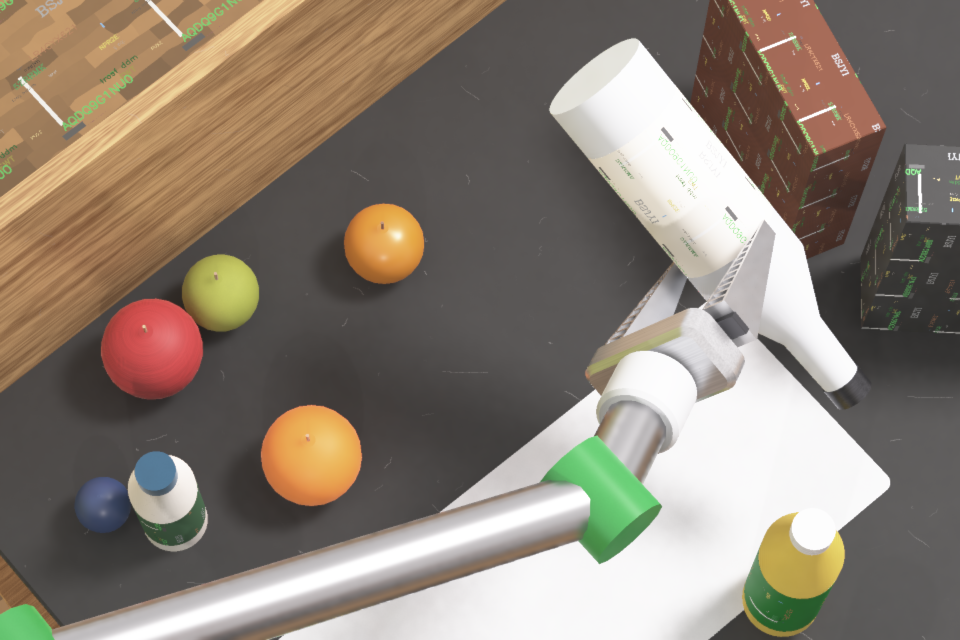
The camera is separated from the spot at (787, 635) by 6 ft.
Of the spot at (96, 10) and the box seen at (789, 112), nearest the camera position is the box seen at (789, 112).
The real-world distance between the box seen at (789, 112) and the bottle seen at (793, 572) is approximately 1 ft.
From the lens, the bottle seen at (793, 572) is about 5 ft away.
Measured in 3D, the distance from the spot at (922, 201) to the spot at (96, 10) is 5 ft.
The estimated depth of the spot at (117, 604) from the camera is 6 ft.
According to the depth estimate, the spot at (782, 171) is 6 ft from the camera.
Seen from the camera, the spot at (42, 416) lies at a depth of 6 ft.
